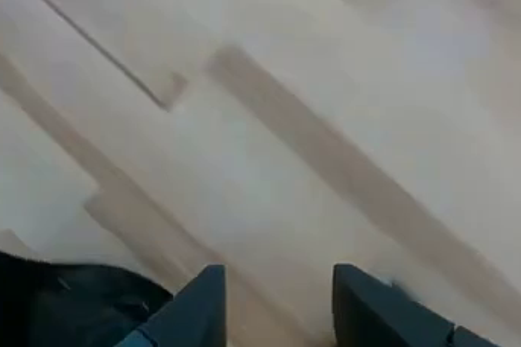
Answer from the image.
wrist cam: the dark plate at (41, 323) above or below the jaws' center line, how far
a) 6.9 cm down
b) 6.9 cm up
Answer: a) 6.9 cm down
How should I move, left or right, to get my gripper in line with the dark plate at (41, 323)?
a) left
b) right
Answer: a) left
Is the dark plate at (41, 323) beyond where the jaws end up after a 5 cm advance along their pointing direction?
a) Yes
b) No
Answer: a) Yes
